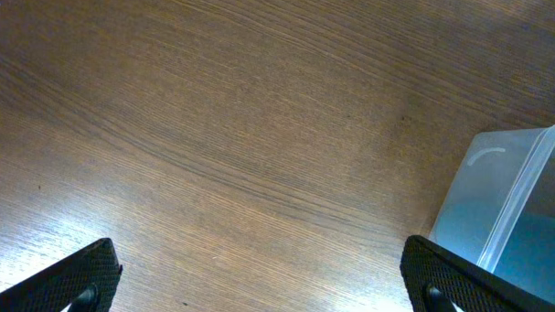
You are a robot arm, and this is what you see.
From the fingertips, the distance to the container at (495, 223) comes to 20 centimetres.
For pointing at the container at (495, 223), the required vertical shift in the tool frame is down.
